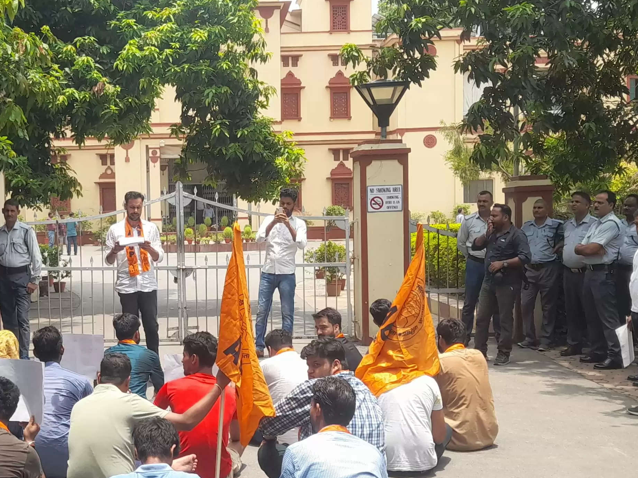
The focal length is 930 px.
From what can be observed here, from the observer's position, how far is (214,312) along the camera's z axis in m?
14.5

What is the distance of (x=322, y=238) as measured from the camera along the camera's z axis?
108 ft

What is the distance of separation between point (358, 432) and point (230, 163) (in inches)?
499

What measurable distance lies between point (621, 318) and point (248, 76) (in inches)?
356

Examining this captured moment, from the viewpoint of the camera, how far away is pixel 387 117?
39.0 ft

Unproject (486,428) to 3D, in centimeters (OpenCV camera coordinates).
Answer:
(128, 147, 734)

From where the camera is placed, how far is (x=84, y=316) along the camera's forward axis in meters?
15.6

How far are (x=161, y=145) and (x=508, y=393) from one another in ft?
102

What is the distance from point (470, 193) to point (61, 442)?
36.8 meters

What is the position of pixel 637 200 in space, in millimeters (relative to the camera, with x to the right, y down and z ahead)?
(3379, -406, 10431)

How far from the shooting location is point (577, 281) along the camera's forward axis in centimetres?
1079

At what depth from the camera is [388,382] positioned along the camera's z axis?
6.64 meters

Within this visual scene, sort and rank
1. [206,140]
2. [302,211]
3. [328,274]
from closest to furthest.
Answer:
[328,274], [206,140], [302,211]

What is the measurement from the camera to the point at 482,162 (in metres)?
13.3

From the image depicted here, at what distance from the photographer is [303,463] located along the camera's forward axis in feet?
14.8

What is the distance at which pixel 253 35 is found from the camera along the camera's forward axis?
17888 mm

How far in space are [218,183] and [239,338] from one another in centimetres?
1342

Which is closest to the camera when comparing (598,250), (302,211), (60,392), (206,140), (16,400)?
(16,400)

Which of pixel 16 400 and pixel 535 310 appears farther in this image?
pixel 535 310

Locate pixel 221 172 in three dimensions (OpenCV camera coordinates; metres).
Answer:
(-1.91, -1.30, 18.10)

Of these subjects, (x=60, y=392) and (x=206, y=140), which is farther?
(x=206, y=140)

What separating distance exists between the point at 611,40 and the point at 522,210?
2.38 metres

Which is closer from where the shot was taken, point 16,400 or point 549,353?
point 16,400
